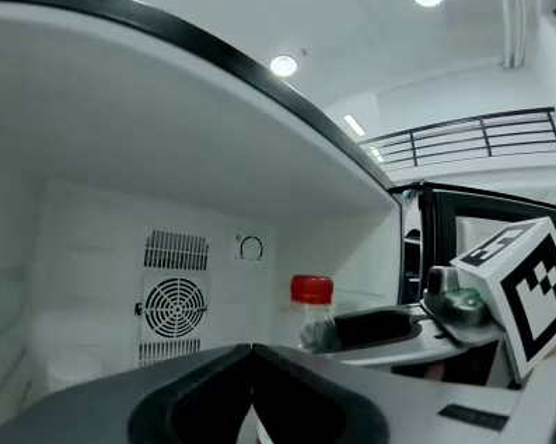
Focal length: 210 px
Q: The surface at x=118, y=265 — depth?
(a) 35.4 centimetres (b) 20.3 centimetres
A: (b)
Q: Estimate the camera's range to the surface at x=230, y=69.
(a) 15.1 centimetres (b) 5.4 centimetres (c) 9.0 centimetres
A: (c)
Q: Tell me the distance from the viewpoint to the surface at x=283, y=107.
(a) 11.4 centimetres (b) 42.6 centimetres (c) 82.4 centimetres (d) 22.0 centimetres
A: (a)
